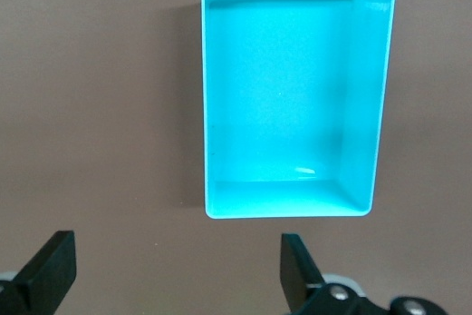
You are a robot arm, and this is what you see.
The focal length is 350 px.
Question: Is the turquoise bin at (295, 53) left or right of the gripper, and by how much (meters)? No need to be exact. Leave out the unit. Use signs: + is right.
Answer: 0.16

Question: How far ahead of the fingertips is the turquoise bin at (295, 53), measured along the gripper's pointing direction (meters)? No need to be exact. Leave out the unit.
Answer: 0.39

